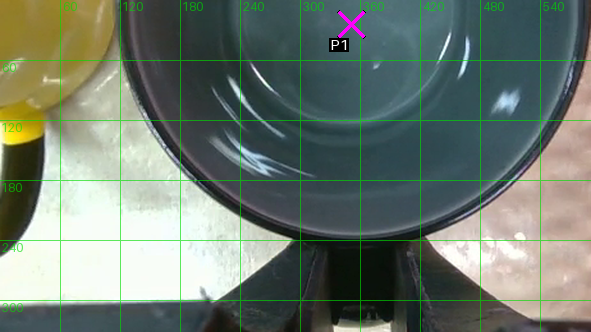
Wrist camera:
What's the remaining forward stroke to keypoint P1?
Keypoint P1 is 1.4 cm ahead.
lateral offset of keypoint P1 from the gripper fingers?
Estimate: 0.2 cm to the left.
